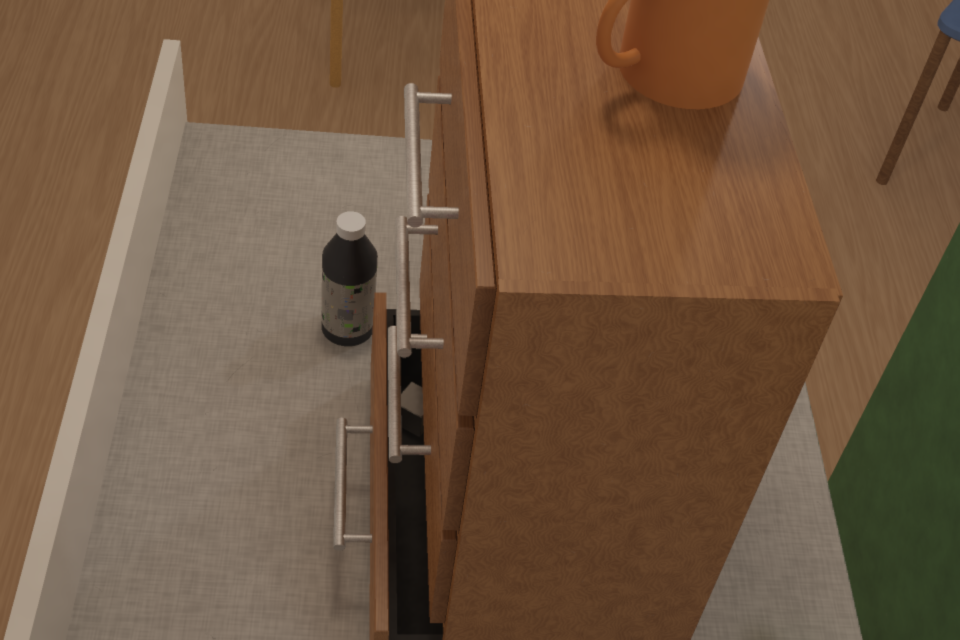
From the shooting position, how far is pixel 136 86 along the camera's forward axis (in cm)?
308.9

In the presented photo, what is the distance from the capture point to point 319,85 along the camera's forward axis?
3.158 m

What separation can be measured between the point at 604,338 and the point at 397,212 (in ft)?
2.792

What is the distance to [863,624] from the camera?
210.1cm

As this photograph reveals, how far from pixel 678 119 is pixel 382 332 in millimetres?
497

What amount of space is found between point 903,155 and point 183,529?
7.912 ft

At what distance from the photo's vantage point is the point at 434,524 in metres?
1.046

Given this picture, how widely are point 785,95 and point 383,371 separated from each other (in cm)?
231.4

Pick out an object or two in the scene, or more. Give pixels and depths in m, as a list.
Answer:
- bottle [348, 283]: 1.381 m

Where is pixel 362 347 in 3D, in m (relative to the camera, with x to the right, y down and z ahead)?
(-0.131, 0.031, 1.458)

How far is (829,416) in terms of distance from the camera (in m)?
2.611

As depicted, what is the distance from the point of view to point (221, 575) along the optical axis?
4.097 ft

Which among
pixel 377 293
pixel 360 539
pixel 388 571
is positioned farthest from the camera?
pixel 377 293

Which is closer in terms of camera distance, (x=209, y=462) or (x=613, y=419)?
(x=613, y=419)

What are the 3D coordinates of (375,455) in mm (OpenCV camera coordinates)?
(-96, 124, 1193)

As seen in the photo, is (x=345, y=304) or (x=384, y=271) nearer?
(x=345, y=304)

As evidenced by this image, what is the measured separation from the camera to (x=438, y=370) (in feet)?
3.427

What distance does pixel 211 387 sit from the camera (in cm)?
139.9
